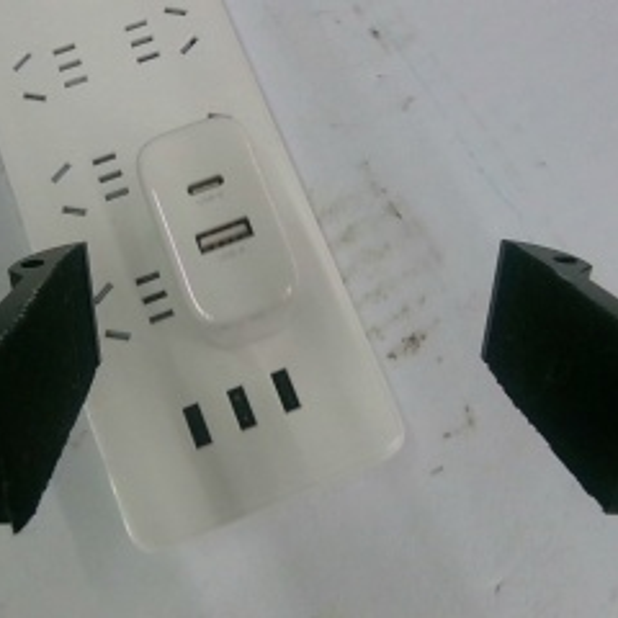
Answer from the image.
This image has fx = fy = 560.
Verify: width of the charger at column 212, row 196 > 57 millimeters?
no
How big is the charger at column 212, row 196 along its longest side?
Approximately 68 millimeters.
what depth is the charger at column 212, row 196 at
Somewhere near 170 millimeters.
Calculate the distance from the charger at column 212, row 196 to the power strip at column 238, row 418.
67 millimeters
